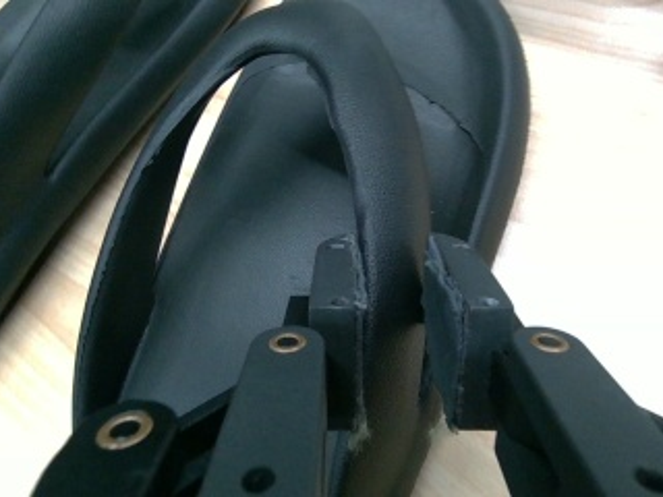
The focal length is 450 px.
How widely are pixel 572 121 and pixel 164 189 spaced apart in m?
0.154

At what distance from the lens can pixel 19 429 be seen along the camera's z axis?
181mm

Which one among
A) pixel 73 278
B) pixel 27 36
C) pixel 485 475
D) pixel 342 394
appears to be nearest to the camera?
pixel 342 394

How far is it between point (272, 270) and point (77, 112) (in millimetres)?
99

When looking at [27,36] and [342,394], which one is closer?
[342,394]

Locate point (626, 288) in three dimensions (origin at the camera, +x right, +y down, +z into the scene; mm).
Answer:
(93, 13, 136)

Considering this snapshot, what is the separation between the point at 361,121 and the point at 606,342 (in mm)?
102

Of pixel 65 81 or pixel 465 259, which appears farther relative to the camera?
pixel 65 81

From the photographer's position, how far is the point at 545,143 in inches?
6.24

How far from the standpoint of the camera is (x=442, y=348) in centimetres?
8.0

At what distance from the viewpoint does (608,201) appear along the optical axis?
0.479 feet

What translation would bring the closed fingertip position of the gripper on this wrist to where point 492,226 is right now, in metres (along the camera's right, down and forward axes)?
(0.036, -0.013, 0.030)

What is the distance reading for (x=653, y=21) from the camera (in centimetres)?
16.2

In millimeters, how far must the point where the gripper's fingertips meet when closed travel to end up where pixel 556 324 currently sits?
65

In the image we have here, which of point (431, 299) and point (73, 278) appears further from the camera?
point (73, 278)

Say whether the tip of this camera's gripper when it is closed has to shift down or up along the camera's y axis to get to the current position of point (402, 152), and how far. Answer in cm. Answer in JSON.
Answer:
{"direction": "up", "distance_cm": 2.7}

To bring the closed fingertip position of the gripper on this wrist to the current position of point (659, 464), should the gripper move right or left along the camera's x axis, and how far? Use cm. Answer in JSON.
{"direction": "right", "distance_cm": 2.0}

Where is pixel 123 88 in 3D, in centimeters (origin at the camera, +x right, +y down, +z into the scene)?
(-8.5, -6.6, 18.9)

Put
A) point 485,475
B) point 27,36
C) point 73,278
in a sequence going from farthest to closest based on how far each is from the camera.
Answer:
point 73,278 → point 27,36 → point 485,475

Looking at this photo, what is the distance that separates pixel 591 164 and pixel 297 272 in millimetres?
110

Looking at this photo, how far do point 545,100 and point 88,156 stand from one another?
0.182m

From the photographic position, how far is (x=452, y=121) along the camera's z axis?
161 millimetres

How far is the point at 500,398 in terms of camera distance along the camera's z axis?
0.229 feet

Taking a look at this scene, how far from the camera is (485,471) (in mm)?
132

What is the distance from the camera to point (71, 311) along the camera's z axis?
0.192 m

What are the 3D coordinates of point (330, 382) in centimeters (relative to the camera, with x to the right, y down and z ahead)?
(0.0, 2.3, 7.7)

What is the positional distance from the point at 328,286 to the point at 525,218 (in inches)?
3.93
